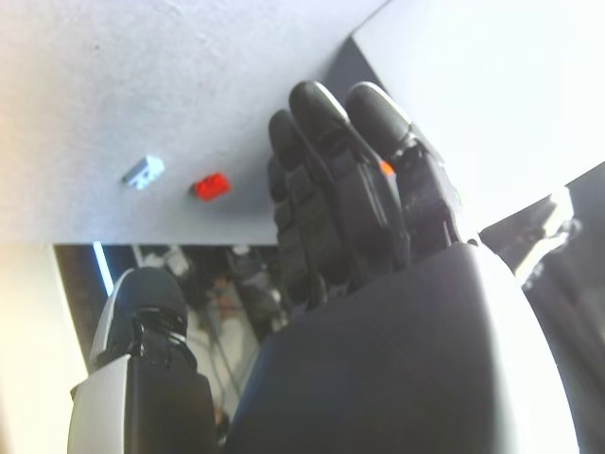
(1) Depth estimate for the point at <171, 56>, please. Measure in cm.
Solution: 19.4 centimeters.
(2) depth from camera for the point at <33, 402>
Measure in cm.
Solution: The point at <33, 402> sits about 41.2 centimeters away.
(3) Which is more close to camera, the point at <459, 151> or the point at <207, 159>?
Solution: Closer: the point at <459, 151>
